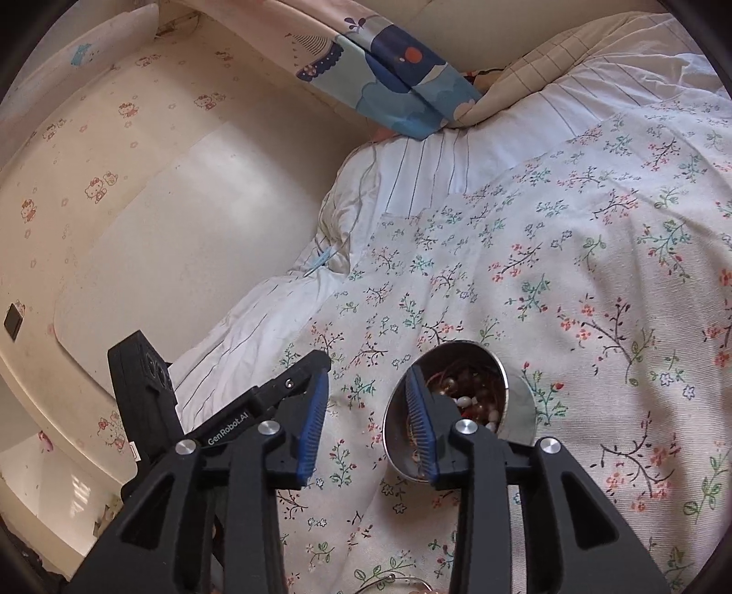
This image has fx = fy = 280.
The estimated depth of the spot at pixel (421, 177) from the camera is 0.603 meters.
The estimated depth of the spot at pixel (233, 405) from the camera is 0.125 meters.
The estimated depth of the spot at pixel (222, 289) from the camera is 0.723 meters.
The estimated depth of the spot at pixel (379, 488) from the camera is 0.186 meters.
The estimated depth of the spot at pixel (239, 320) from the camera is 0.571 meters.
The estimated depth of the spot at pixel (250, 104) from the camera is 0.823 meters.
